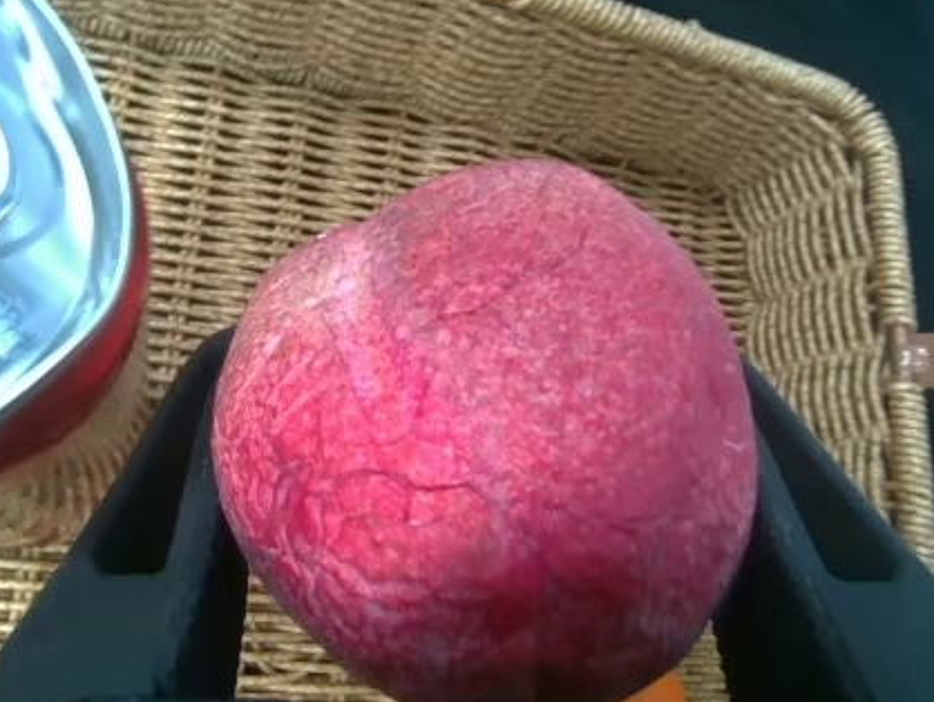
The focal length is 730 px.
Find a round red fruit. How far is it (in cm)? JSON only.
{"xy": [483, 423], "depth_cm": 7.2}
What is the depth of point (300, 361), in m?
0.082
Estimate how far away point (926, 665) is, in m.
0.073
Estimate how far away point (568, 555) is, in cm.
7.1
